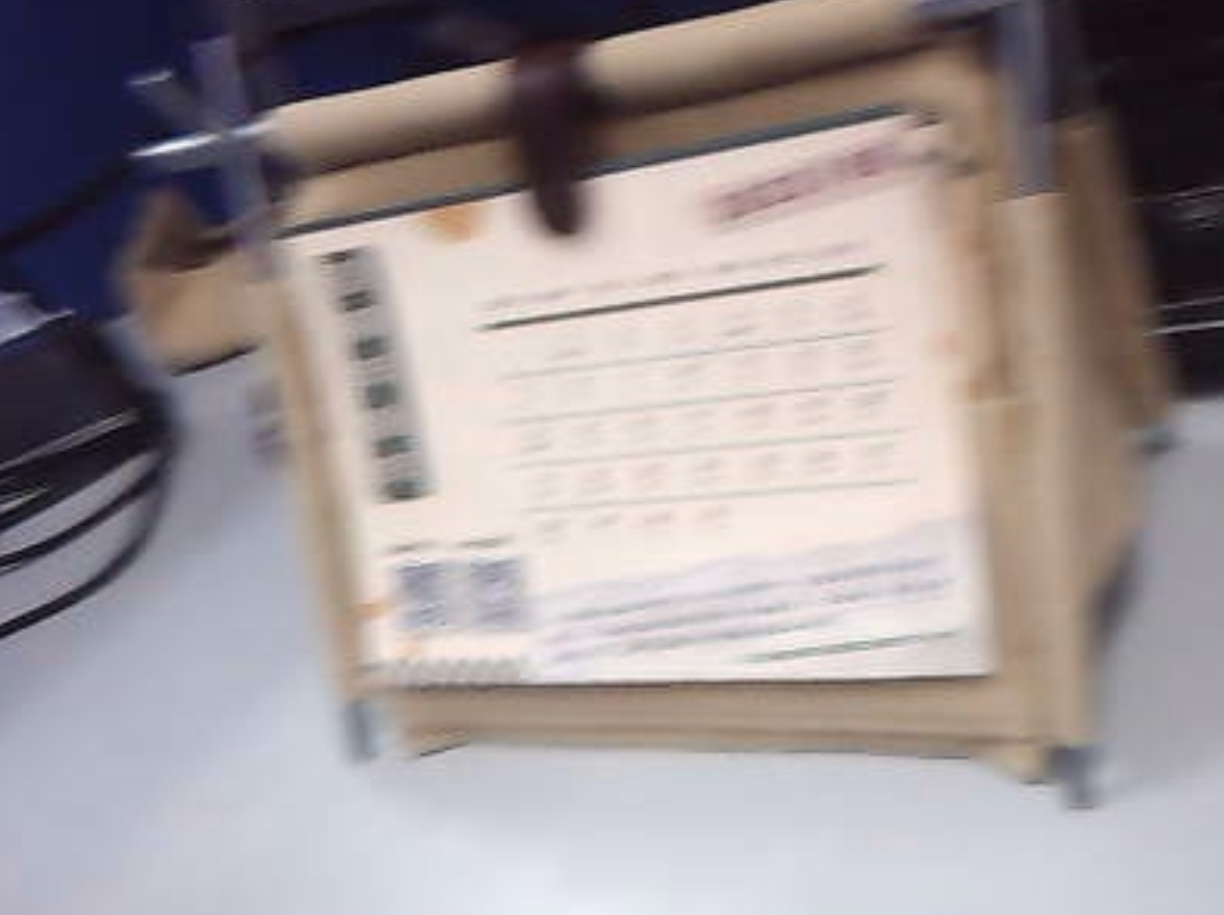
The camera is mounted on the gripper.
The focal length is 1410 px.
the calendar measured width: 11.3cm
